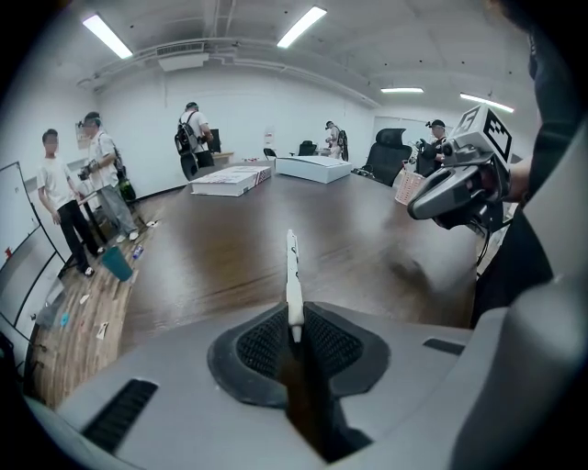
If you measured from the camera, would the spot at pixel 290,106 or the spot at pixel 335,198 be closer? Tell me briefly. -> The spot at pixel 335,198, I think.
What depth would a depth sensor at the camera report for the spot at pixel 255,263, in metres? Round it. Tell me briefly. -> About 0.16 meters.
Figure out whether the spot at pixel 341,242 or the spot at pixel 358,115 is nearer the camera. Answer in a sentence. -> The nearer one is the spot at pixel 341,242.
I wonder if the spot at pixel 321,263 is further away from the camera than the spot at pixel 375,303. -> yep
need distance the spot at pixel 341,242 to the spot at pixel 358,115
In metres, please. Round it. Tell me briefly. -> 5.81 meters
